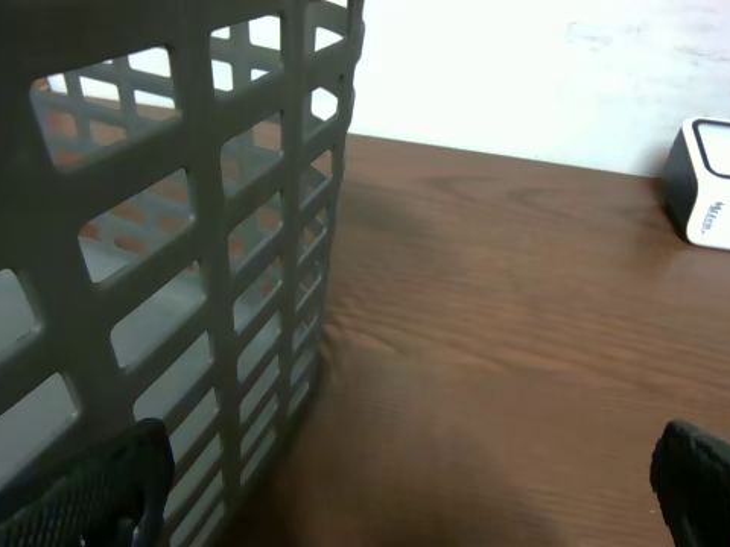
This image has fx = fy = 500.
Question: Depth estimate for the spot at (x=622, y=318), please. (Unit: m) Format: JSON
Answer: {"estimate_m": 0.358}

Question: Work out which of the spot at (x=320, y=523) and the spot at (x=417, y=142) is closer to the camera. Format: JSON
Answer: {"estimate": "spot at (x=320, y=523)"}

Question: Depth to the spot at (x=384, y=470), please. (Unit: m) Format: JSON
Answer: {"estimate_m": 0.256}

